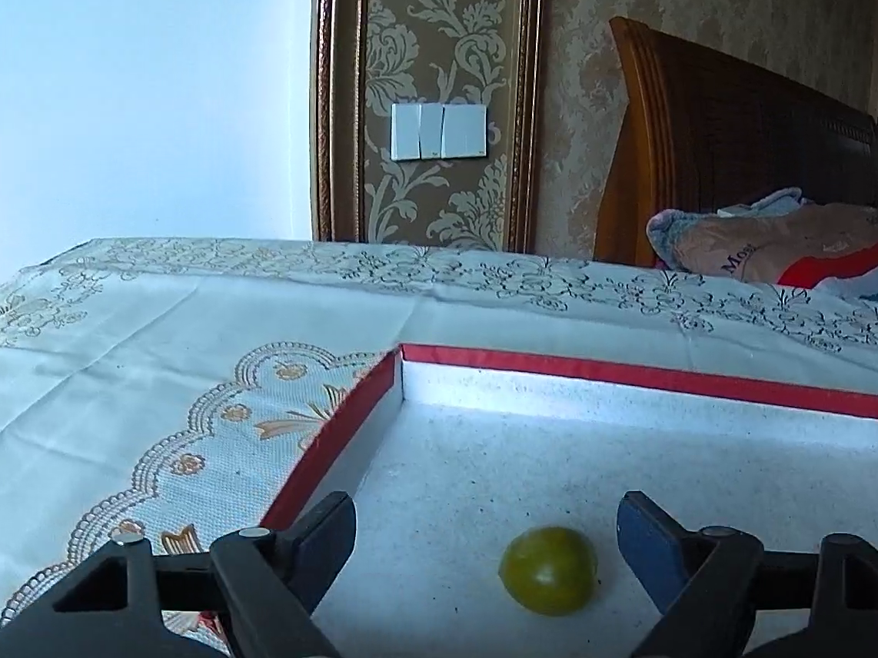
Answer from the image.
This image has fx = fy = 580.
### Which side edge, right or left, could the red-rimmed tray located at (654, 378) reach with the shorter sideways trip?
Right.

### Where should a highlight box go to cover the red-rimmed tray located at (654, 378), left or right?
Right.

